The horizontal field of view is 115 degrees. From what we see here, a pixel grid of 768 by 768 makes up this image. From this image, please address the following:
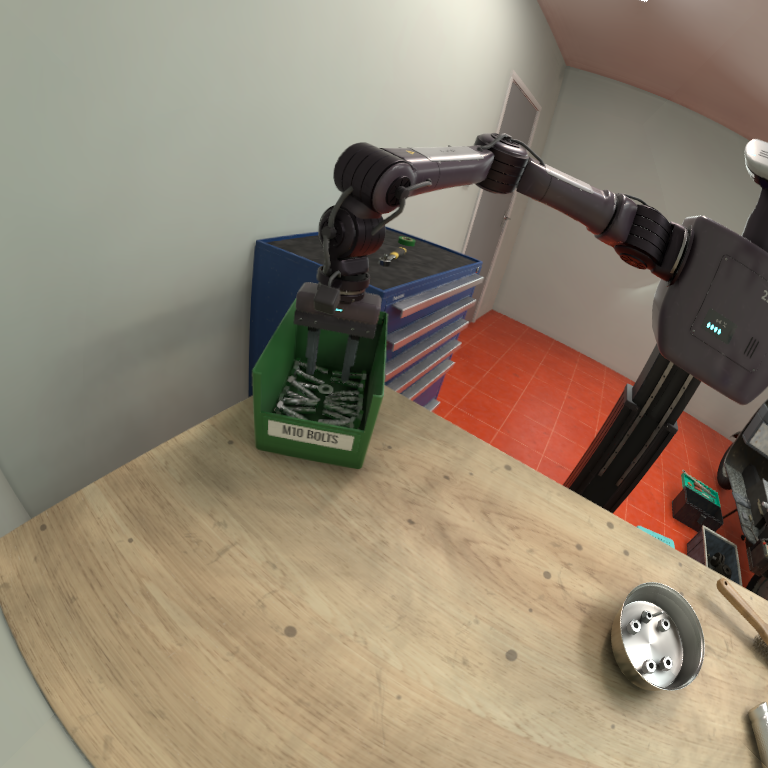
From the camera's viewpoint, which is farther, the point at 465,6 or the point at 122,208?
the point at 465,6

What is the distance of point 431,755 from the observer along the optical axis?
0.710 feet

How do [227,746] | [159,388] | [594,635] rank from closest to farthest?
1. [227,746]
2. [594,635]
3. [159,388]

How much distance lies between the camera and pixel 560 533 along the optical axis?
45.9cm

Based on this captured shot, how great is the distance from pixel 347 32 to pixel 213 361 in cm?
111.2

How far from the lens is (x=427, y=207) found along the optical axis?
1750 mm

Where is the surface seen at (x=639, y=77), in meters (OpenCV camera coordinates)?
(2.123, -2.546, 1.943)

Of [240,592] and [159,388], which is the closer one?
[240,592]

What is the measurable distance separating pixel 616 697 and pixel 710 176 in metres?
3.879

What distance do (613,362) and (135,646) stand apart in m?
4.029

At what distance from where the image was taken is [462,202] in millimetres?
2052

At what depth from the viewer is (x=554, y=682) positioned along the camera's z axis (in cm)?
28.3

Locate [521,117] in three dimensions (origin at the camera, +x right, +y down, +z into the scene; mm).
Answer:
(986, -1912, 2166)

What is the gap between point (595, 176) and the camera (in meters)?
2.782

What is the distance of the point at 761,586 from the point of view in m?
1.126

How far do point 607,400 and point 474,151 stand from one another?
292.1 cm

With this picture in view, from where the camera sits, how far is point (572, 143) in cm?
276.2

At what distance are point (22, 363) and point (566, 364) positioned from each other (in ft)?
11.714

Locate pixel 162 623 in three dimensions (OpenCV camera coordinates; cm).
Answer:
(-20.5, 22.2, 26.5)

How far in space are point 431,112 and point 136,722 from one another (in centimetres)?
191.1

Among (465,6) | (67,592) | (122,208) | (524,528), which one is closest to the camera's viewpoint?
(67,592)

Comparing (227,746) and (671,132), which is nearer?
(227,746)

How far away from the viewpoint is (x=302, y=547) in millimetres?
378
